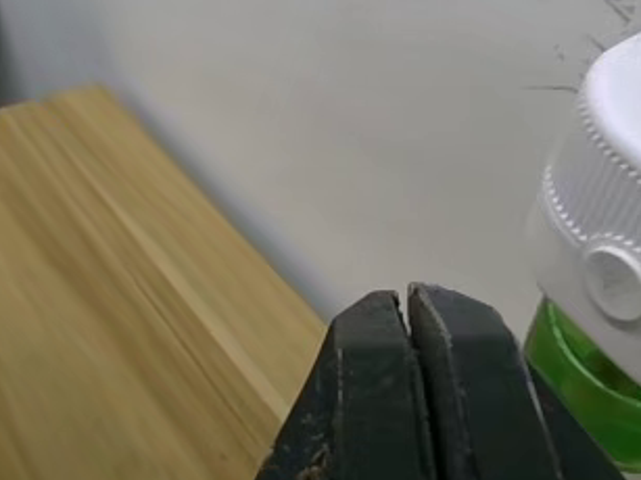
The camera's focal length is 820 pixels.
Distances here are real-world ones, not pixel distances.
How far off is the point at (416,362) from the point at (201,428)? No need to be exact. Write numbers in words.
thirty-two centimetres
how far is the point at (383,478) from the point at (138,305) in real life
No need to be exact. Write numbers in words.
thirty-eight centimetres
Quick one: depth of the point at (262,401)? No need to be exact. Write numbers in words.
thirty-nine centimetres
what is distance of the point at (201,428) to the camera
No need to be exact. Write numbers in words.
thirty-eight centimetres
In terms of depth, which comes first from the camera: the point at (514,422) or the point at (103,161)?
the point at (514,422)
What depth does the camera see the point at (416,362) at? No need to be exact. Write numbers in words.
eight centimetres
What's the distance to the point at (383,478) from the camera position? No need to be exact. Write numbers in words.
six centimetres
